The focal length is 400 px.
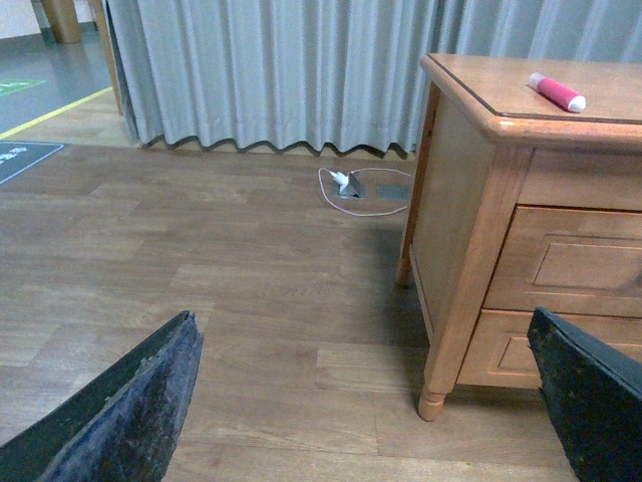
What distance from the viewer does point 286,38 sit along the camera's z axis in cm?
142.2

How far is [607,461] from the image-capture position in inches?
2.94

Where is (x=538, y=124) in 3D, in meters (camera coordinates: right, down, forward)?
(0.205, -0.116, 0.375)

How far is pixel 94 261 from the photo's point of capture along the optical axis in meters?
1.029

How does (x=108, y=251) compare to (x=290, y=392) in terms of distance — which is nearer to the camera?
(x=290, y=392)

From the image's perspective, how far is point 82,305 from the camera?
899mm

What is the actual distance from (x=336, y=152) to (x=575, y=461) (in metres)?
1.711

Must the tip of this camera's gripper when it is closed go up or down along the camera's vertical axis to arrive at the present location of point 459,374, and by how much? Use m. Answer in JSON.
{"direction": "down", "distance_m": 0.171}

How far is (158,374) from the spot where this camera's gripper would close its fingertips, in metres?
0.049

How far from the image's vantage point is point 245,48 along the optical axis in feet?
4.736

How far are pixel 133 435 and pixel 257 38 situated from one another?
157.6 centimetres

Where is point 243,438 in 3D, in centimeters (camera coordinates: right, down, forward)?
(-12.6, 31.1, 64.7)

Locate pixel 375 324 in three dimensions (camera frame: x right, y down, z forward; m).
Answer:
(0.122, 0.172, 0.882)

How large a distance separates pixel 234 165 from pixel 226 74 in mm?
336

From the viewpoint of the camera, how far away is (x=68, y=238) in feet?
3.624

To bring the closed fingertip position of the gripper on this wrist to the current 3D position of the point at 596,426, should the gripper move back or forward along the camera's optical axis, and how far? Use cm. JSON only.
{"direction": "back", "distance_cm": 2.5}

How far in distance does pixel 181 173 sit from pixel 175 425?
1510 mm

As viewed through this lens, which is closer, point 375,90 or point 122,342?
point 122,342

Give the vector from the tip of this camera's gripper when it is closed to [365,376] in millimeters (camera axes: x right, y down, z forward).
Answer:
(76, 228, 662)

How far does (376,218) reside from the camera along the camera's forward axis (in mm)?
1273

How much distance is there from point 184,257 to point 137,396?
40.74 inches

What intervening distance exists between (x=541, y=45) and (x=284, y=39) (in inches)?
34.82

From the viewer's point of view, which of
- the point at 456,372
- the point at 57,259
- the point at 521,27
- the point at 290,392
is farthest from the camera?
the point at 521,27

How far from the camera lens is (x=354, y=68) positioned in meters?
1.469

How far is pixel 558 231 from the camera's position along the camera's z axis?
0.448 m

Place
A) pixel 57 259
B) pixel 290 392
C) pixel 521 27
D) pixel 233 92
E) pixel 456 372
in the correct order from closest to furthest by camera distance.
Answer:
pixel 456 372, pixel 290 392, pixel 57 259, pixel 521 27, pixel 233 92

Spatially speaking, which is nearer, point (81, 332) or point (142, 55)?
point (81, 332)
